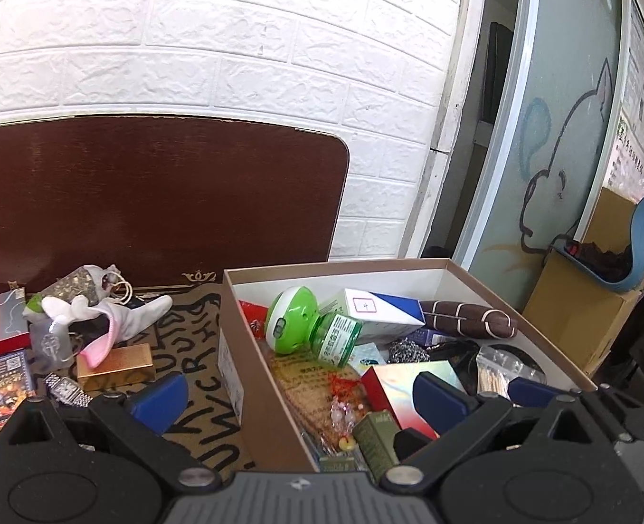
> Depth reading at pixel column 561, row 413? Answer in millimetres.
~75 mm
> Pixel column 205, row 441 nearer to the lens than pixel column 473, row 289? Yes or no?
yes
> Report the depth value at pixel column 526, row 73. Answer in millimetres.
~598 mm
> What's the depth of pixel column 14, row 262 in this frame? Answer in millimetres.
~324 mm
> I want to know how far pixel column 294, row 212 is from the camera. Answer in millimetres.
~490 mm
> What is the depth value of pixel column 418, row 39? Answer in millimetres.
~502 mm
